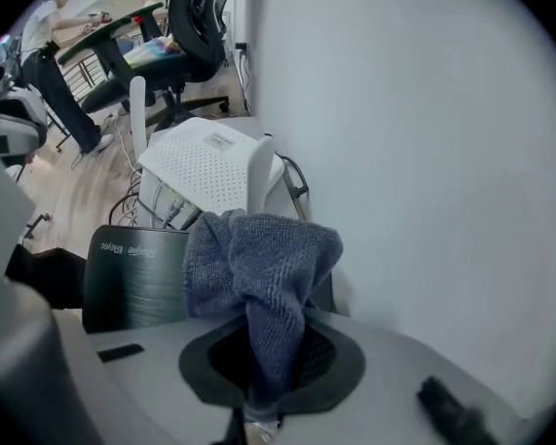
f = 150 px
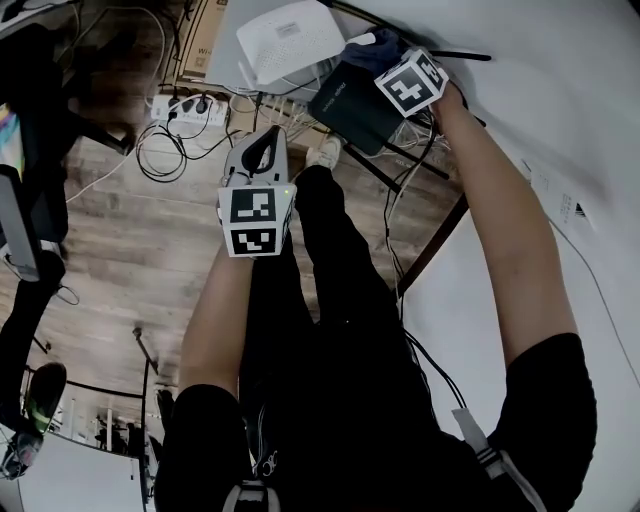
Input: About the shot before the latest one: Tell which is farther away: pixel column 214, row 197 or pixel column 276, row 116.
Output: Pixel column 276, row 116.
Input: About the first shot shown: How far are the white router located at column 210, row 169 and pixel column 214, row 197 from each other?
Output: Close to 37 mm.
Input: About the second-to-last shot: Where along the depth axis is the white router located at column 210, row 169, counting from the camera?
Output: The depth is 156 mm.
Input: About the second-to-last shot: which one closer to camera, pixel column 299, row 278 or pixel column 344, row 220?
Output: Pixel column 299, row 278, I think.
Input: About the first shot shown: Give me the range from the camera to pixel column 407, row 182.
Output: Roughly 92 mm from the viewpoint.
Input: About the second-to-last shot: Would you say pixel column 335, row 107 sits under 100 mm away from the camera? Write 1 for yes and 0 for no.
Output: 0
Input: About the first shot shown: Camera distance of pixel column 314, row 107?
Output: Around 182 mm.
